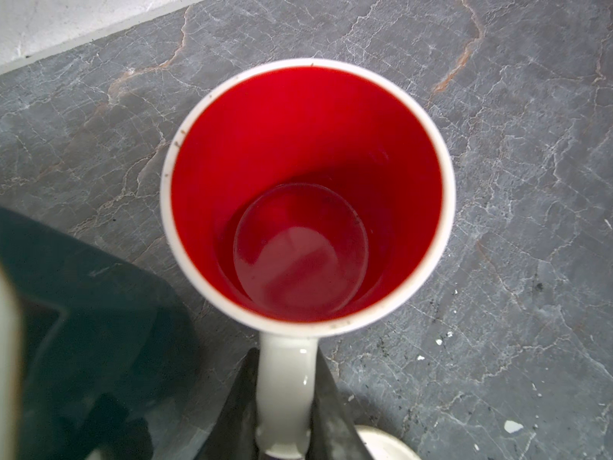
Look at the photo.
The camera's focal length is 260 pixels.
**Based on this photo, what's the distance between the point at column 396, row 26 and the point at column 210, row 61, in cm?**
About 15.6 cm.

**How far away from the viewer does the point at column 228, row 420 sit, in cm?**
I'd estimate 6.2 cm.

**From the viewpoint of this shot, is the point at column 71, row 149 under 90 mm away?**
No.

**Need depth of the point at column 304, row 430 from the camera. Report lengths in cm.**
The camera is 7.0 cm from the point at column 304, row 430.

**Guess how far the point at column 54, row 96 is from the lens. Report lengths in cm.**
16.5 cm, roughly.

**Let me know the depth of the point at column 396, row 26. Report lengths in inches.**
The point at column 396, row 26 sits about 8.4 in away.

